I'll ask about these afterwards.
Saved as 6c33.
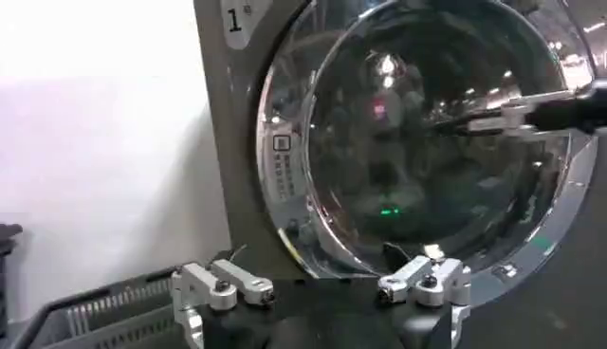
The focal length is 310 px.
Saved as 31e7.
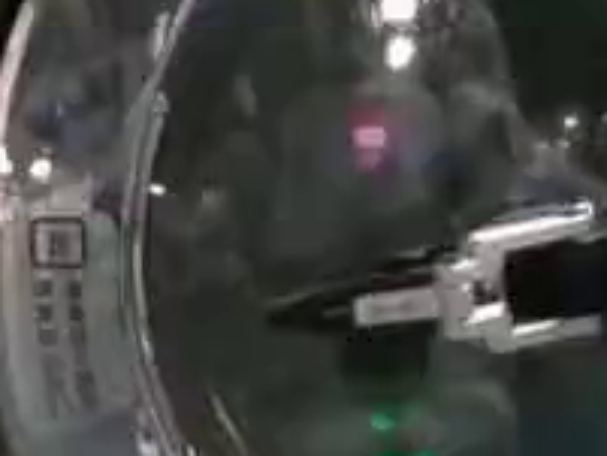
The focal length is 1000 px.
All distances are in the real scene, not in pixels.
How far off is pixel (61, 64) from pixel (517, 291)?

Around 21 centimetres.

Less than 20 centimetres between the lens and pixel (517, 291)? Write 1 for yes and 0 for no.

0

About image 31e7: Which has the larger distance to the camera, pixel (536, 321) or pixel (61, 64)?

Pixel (61, 64), I'd say.

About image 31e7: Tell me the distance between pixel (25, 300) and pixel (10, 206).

Close to 4 centimetres.

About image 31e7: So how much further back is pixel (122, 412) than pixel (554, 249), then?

by 8 centimetres

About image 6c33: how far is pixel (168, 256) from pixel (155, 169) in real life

About 39 centimetres, straight-line.

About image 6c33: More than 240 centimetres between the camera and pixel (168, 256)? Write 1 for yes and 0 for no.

0

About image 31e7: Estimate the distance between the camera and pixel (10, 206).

About 41 centimetres.

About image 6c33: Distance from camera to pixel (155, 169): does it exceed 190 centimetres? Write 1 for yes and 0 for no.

0

